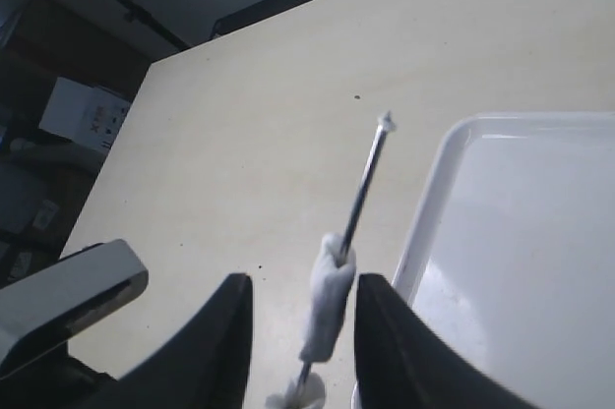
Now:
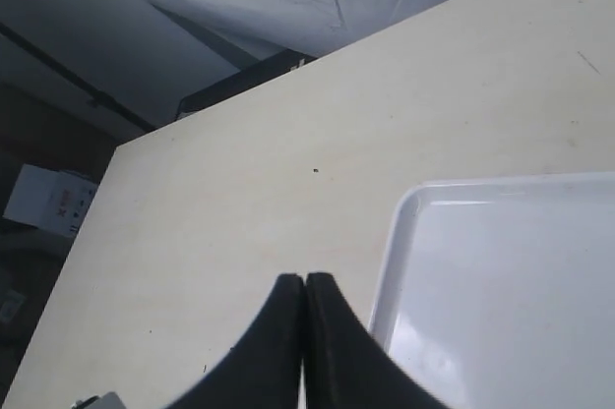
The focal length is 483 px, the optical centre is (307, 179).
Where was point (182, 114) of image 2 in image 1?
[217, 35]
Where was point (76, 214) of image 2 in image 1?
[108, 131]
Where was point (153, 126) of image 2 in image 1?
[187, 45]
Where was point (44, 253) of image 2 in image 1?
[78, 166]
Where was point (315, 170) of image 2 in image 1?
[356, 97]
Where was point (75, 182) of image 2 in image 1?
[108, 99]
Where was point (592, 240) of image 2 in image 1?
out of view
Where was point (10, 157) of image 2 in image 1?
[45, 69]
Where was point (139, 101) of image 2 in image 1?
[173, 20]
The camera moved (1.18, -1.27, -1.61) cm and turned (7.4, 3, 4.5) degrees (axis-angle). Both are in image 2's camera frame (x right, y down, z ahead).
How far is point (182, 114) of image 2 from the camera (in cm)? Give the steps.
In image 1: (217, 35)
Lens distortion: small
Corrected for the turn = (217, 35) rotated by (-7.4, -3, -4.5) degrees = (185, 108)
Shift in y = 108 - 114 = -6 px, too small to triangulate
Depth ≈ 146.1 cm
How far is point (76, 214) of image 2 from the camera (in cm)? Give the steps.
In image 1: (108, 131)
Lens distortion: small
Corrected for the turn = (108, 131) rotated by (-7.4, -3, -4.5) degrees = (77, 210)
Shift in y = 210 - 214 = -4 px, too small to triangulate
Depth ≈ 183.5 cm
